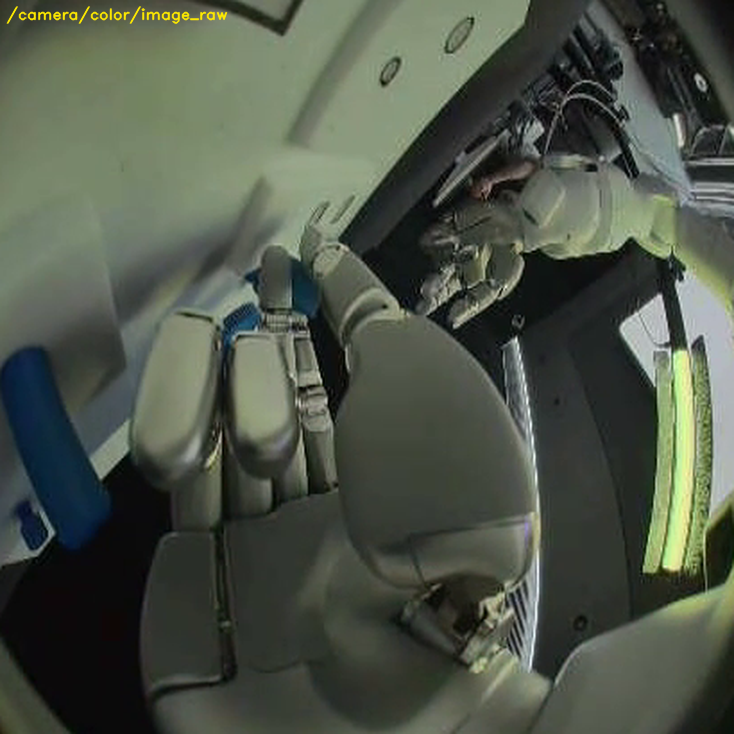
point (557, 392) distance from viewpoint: 1.776 m
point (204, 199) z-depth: 0.062 m
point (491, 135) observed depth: 0.983 m
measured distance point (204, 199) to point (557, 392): 2.464 m
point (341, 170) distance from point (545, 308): 3.110 m
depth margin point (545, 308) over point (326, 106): 2.301 m
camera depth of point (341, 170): 0.122 m
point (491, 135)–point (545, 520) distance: 1.919 m
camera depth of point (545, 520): 1.270 m
